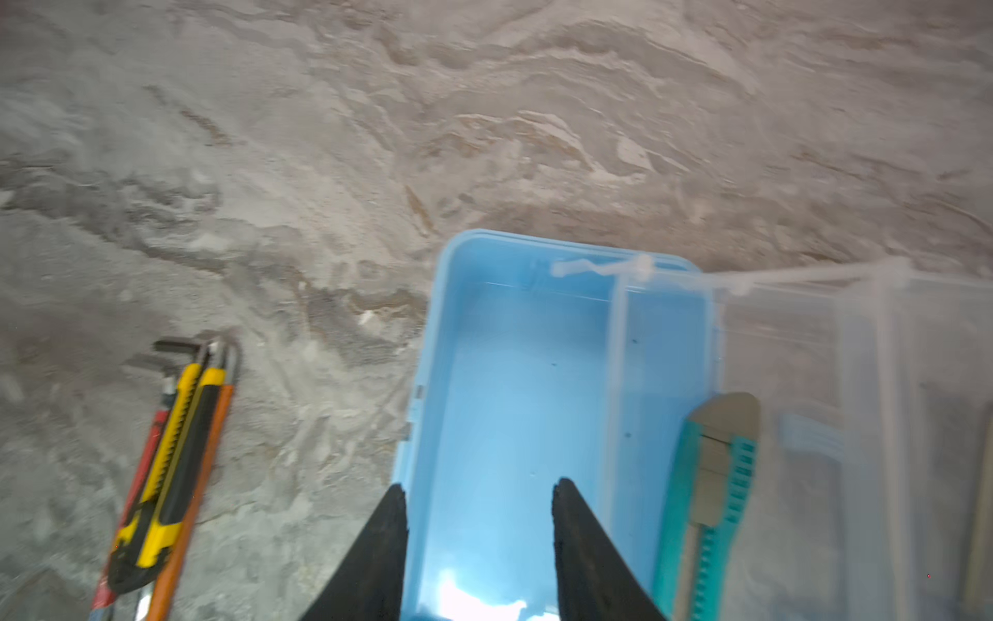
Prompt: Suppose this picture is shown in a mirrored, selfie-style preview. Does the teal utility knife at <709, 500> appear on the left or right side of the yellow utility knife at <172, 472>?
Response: left

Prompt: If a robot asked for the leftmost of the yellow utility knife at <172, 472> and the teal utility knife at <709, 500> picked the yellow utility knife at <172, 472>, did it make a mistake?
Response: no

